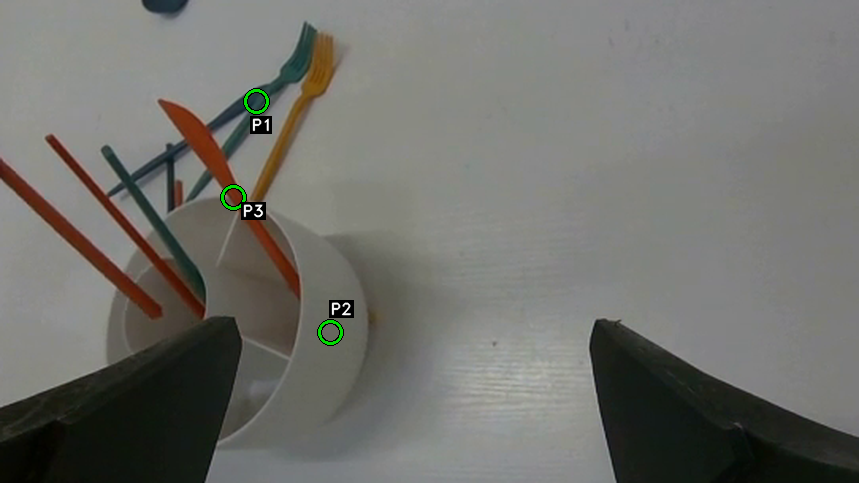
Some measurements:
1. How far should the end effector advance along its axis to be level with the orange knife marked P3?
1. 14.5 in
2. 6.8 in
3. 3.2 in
2
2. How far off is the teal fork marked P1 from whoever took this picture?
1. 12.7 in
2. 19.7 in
2
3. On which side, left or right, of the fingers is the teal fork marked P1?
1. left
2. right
1
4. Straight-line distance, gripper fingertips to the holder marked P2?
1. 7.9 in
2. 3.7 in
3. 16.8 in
1
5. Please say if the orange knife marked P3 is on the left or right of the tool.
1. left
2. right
1
